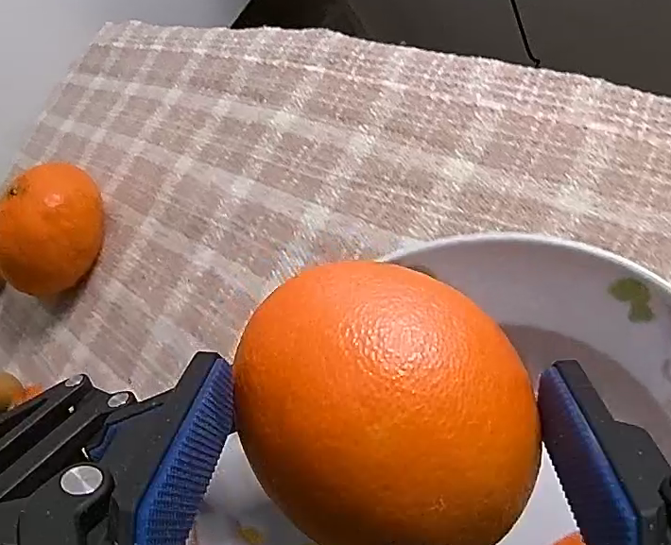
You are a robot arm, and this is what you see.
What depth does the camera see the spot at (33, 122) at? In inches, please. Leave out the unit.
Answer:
17
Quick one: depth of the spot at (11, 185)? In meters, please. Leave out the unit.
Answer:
0.29
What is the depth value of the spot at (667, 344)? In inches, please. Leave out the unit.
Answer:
6
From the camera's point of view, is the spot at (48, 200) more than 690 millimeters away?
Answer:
nope
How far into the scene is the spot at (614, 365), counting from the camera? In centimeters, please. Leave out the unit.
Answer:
15
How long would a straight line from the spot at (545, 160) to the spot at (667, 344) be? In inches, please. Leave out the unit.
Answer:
4
